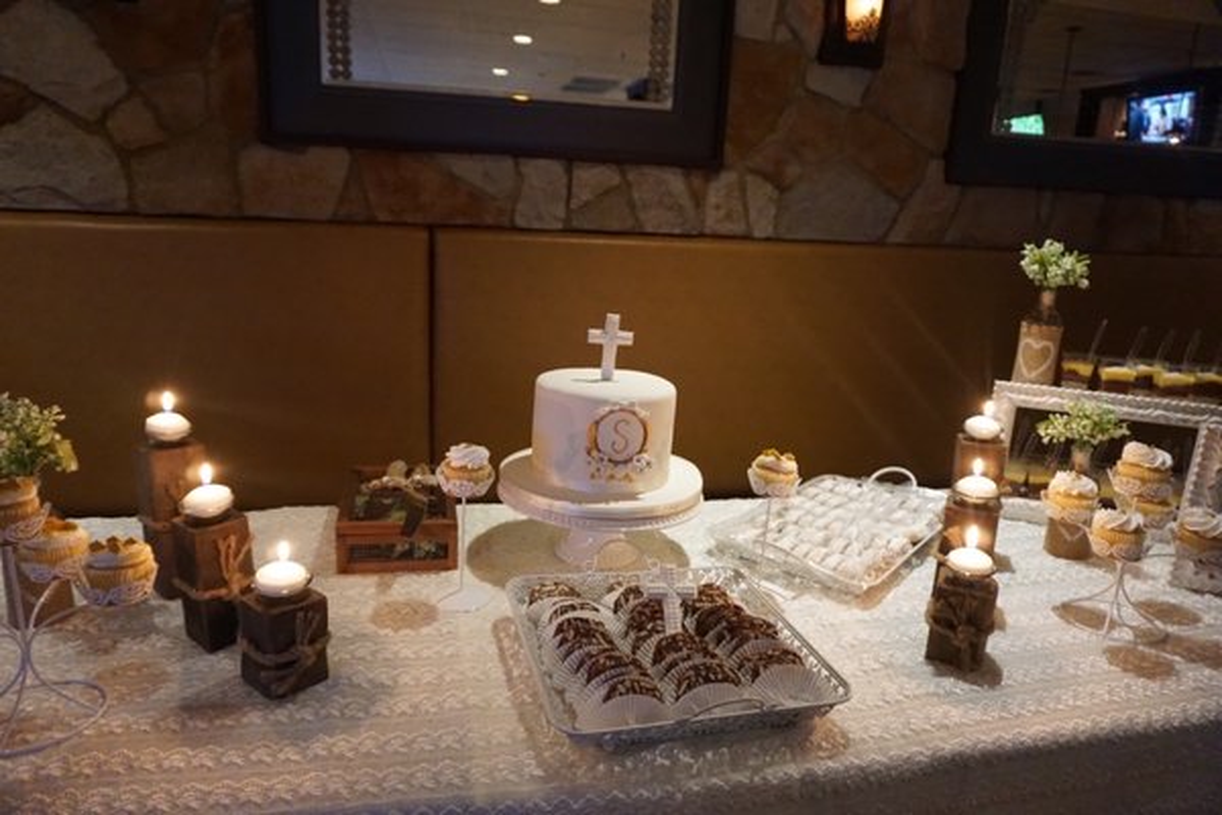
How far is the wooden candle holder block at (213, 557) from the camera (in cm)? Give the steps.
Edges: (227, 512), (226, 594)
True span ≈ 9.5 cm
Span in the image = sqrt((227 - 226)^2 + (594 - 512)^2) = 82 px
Focal length ≈ 870 px
Distance from the camera = focal length * true span / span in the image = 870 * 9.5 / 82 = 100.8 cm
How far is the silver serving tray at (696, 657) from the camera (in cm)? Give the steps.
Edges: (543, 703), (850, 688)
True span ≈ 32.4 cm
Span in the image = sqrt((850 - 543)^2 + (703 - 688)^2) = 307 px
Distance from the camera = focal length * true span / span in the image = 870 * 32.4 / 307 = 91.8 cm
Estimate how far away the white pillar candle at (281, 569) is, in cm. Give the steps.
Edges: (291, 546), (255, 591)
True span ≈ 6.1 cm
Span in the image = sqrt((291 - 255)^2 + (591 - 546)^2) = 58 px
Distance from the camera = focal length * true span / span in the image = 870 * 6.1 / 58 = 91.5 cm
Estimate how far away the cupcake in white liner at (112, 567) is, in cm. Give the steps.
Edges: (80, 571), (157, 571)
True span ≈ 8.5 cm
Span in the image = 157 - 80 = 77 px
Distance from the camera = focal length * true span / span in the image = 870 * 8.5 / 77 = 96.0 cm
